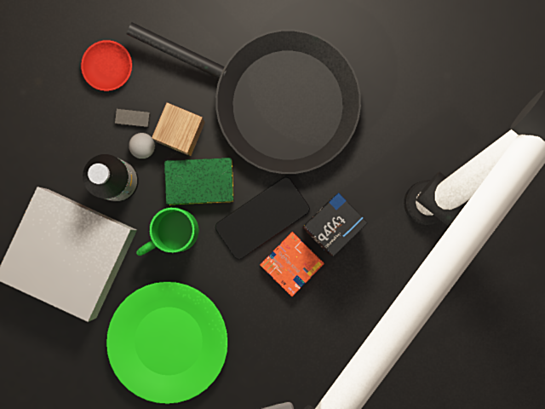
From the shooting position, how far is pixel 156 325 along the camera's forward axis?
1512 millimetres

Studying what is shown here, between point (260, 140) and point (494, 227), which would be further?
point (260, 140)

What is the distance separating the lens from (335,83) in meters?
1.527

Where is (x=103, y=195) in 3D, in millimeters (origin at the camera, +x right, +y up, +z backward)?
(-262, 14, -1396)

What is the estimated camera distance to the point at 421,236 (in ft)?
4.991

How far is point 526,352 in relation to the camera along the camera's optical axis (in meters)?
1.514

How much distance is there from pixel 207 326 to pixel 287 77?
442 millimetres

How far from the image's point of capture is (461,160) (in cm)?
152.6

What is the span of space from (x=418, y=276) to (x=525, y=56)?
65.4 centimetres

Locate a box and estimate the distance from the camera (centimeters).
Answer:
[335, 224], 139.7 centimeters

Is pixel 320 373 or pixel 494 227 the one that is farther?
pixel 320 373

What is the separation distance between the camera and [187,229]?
1.518 meters

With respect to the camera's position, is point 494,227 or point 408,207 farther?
point 408,207

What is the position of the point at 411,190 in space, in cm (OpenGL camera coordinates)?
(23.0, 2.3, -149.1)

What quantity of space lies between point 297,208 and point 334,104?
0.187 meters

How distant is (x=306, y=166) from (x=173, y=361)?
39.5 centimetres

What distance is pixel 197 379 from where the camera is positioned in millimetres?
1498

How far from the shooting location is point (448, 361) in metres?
1.513

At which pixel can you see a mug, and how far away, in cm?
(171, 231), 151.8 cm
